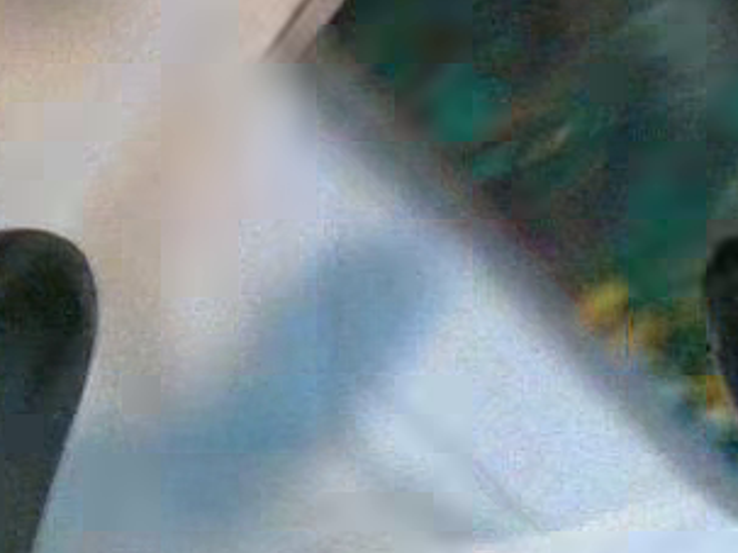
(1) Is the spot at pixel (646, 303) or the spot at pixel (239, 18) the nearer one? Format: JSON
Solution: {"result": "spot at pixel (239, 18)"}
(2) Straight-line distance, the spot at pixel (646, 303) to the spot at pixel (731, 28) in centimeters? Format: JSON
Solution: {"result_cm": 5.0}
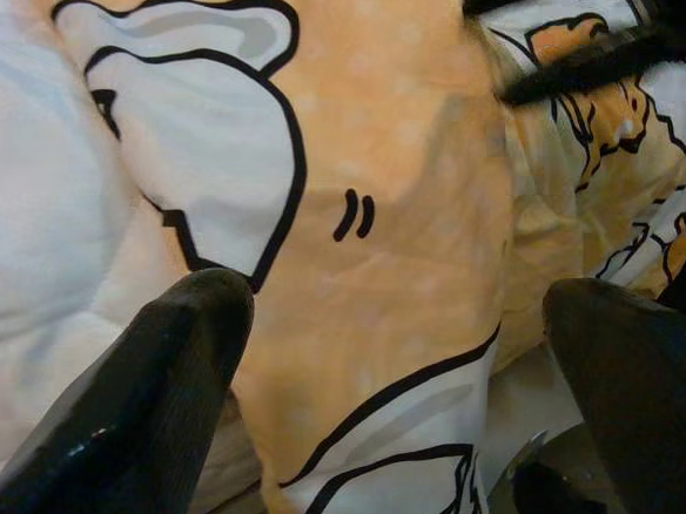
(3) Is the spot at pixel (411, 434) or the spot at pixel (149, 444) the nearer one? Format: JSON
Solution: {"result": "spot at pixel (149, 444)"}
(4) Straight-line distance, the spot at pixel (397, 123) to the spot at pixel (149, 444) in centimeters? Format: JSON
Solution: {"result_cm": 18.4}
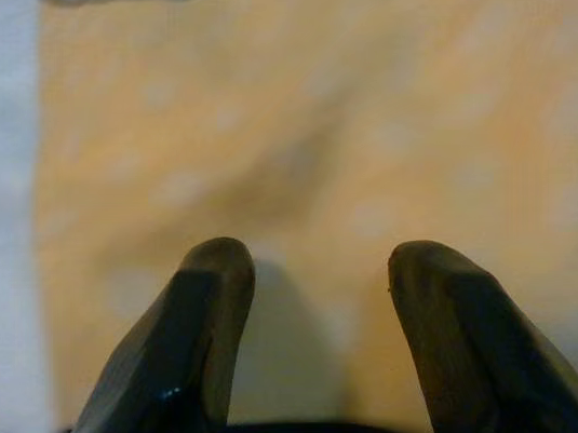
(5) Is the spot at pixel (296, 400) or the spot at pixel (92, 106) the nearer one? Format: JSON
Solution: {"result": "spot at pixel (296, 400)"}
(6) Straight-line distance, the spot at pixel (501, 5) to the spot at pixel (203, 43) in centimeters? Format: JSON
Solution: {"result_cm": 11.0}
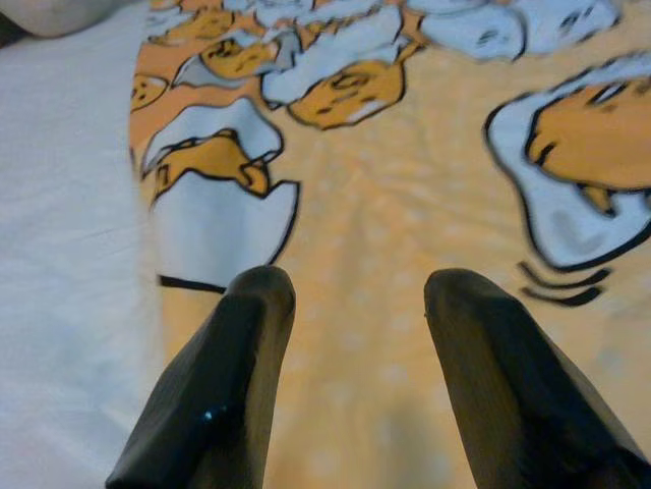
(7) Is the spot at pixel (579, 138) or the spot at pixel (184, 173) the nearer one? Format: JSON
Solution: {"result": "spot at pixel (579, 138)"}
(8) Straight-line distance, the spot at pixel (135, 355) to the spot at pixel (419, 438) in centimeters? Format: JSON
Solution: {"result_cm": 16.4}
